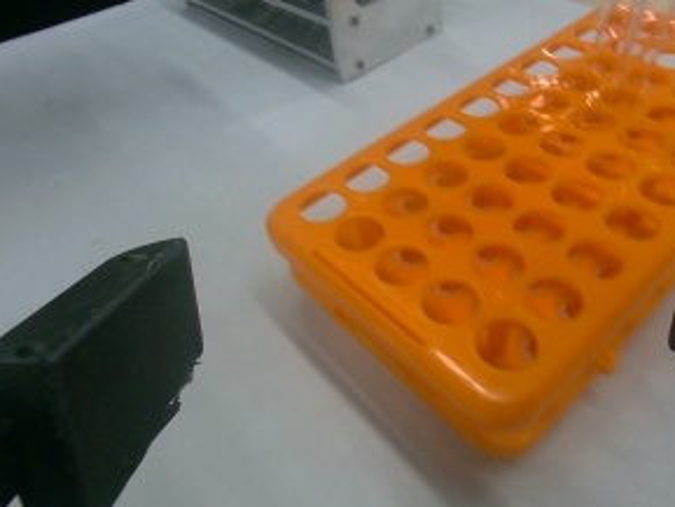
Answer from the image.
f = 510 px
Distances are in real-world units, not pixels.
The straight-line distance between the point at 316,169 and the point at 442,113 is 0.093m.
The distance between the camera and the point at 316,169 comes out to 0.297m.
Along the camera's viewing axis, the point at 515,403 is 0.132m out.
